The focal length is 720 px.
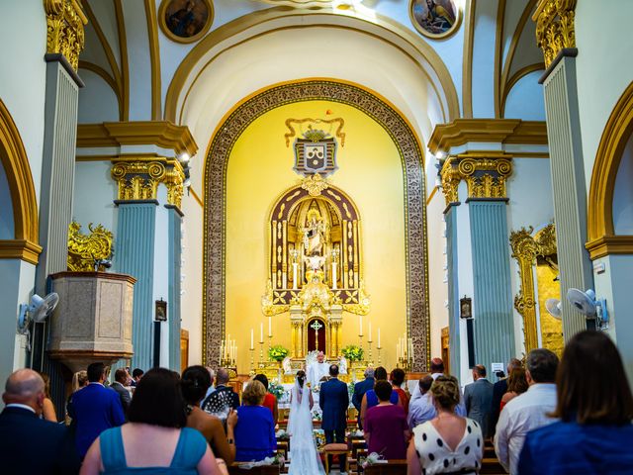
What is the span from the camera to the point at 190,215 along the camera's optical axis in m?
17.0

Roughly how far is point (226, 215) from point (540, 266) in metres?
8.57

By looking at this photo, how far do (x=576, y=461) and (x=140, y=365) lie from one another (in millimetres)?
11783

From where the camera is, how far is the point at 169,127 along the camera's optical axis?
46.7 ft

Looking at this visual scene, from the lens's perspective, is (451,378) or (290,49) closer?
(451,378)

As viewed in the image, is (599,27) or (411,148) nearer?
(599,27)

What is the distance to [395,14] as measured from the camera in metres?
15.0

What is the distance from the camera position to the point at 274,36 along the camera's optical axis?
1619 centimetres

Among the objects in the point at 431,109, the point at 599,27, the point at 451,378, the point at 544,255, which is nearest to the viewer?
the point at 451,378

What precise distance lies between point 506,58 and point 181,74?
6514 millimetres

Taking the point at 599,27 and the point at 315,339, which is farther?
the point at 315,339

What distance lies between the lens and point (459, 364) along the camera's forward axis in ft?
44.7

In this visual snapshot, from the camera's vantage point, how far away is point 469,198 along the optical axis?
1384 cm

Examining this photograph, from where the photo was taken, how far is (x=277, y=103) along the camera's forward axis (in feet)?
63.5

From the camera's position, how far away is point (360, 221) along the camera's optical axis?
18.9 meters

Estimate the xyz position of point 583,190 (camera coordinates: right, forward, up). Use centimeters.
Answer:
(307, 830, 54)

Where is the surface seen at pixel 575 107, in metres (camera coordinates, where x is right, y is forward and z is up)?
(3.05, 8.48, 1.53)

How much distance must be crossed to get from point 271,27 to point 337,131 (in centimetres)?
450

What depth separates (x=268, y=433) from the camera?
235 inches

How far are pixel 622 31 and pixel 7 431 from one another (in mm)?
6755

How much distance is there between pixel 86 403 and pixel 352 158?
561 inches

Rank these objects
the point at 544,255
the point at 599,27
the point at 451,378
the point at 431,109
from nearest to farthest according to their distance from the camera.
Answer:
the point at 451,378
the point at 599,27
the point at 544,255
the point at 431,109

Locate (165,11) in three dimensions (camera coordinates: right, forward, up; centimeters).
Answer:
(-300, 1431, 449)
